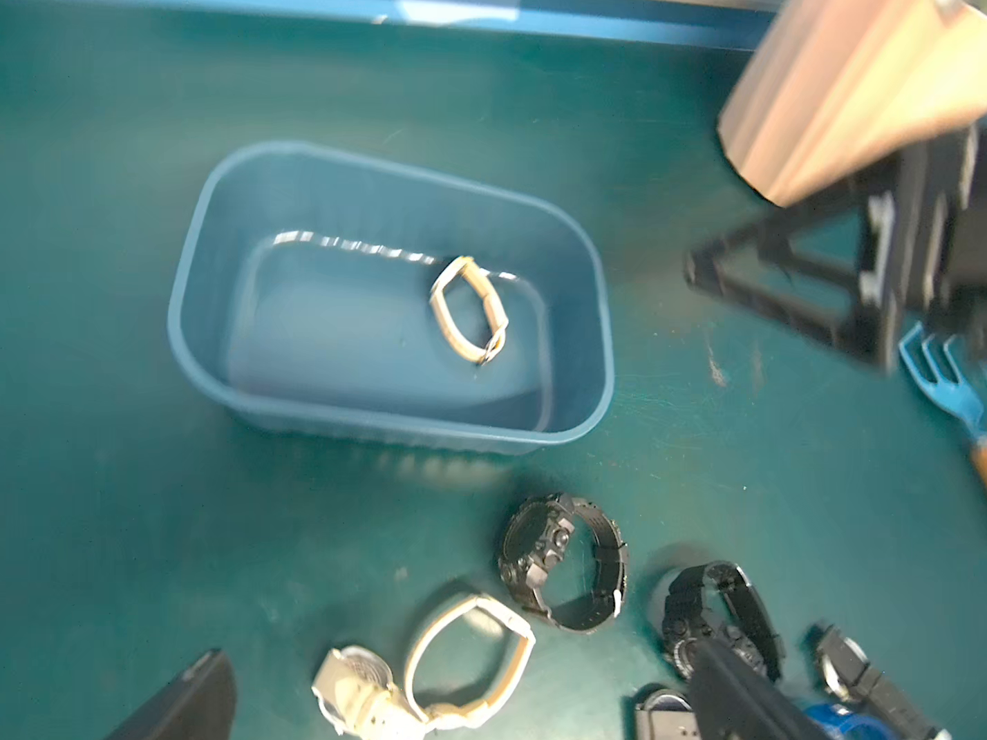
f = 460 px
Am I, at my fingertips, closer than 0.09 m to the chunky black rubber watch seen at <541, 529>? Return a boolean.
Answer:
false
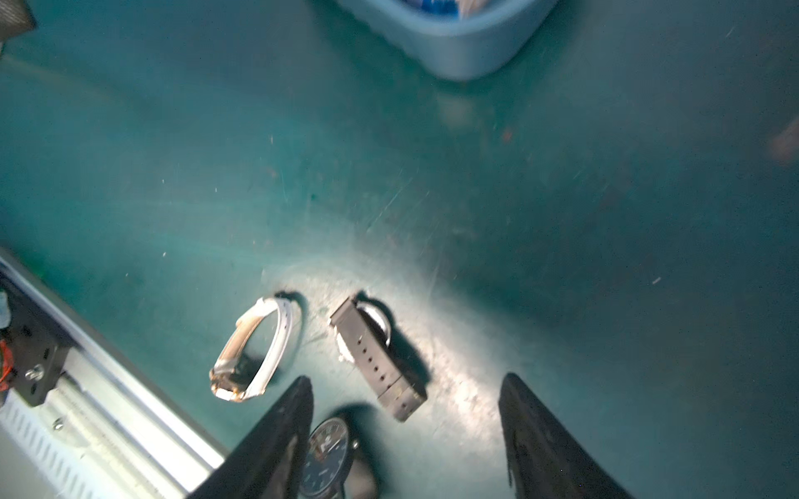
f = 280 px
Am I, at my fingertips, closer than 0.3 m to the black watch seen at <337, 470>? Return a boolean.
Answer:
true
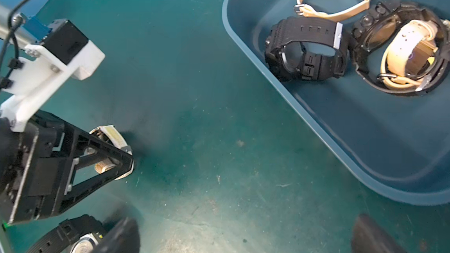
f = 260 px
Am I, at my fingertips, closer than 0.3 m to the chunky black watch seen at <292, 62>? Return a boolean.
Answer:
true
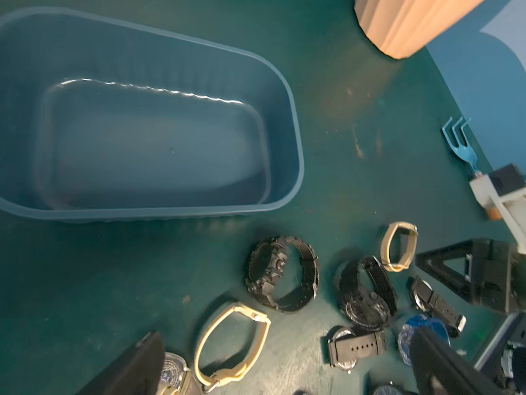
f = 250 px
Am I, at my fingertips, closer than 0.18 m to the chunky black rubber watch seen at <270, 255>? Return a boolean.
Answer:
true
